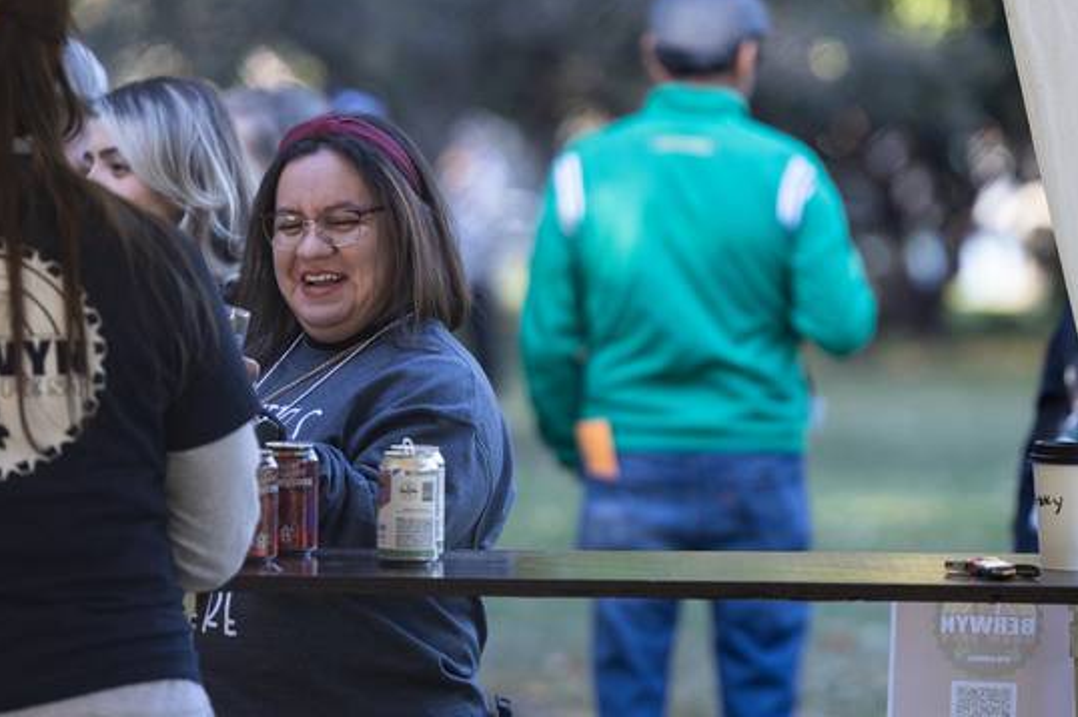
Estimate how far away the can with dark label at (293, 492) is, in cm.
660.2
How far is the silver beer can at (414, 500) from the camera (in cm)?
652.8
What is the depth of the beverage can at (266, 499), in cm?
651.3
